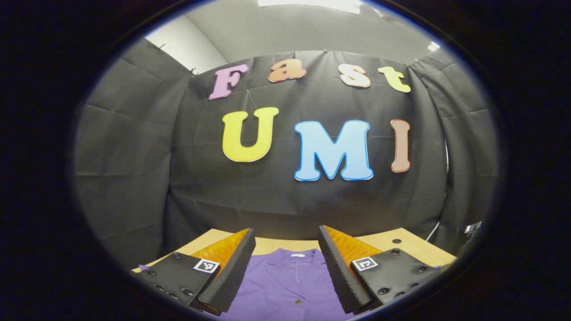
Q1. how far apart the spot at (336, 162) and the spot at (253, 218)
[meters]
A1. About 0.544 meters

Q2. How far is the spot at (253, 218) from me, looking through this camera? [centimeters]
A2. About 71.1 centimeters

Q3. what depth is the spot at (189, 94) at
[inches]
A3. About 37.1 inches

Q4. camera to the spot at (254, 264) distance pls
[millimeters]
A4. About 435 millimeters

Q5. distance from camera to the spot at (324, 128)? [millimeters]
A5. About 687 millimeters

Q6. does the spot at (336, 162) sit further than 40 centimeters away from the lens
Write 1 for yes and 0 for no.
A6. 1

